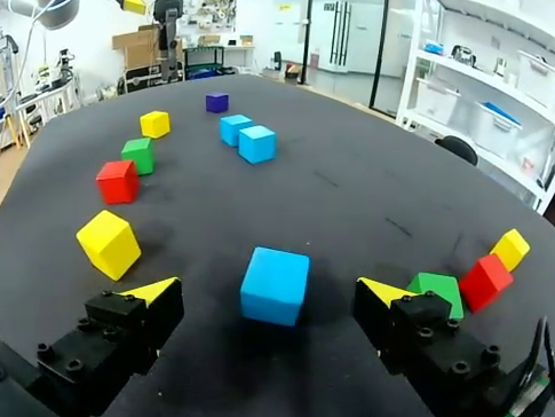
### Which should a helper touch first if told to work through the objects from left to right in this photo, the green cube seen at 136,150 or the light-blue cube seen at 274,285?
the green cube

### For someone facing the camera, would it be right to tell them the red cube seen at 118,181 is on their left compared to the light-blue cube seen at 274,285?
no

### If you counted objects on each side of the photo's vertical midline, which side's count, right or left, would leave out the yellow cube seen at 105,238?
right

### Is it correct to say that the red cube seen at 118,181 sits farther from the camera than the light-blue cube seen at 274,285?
yes

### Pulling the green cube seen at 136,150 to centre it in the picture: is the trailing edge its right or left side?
left

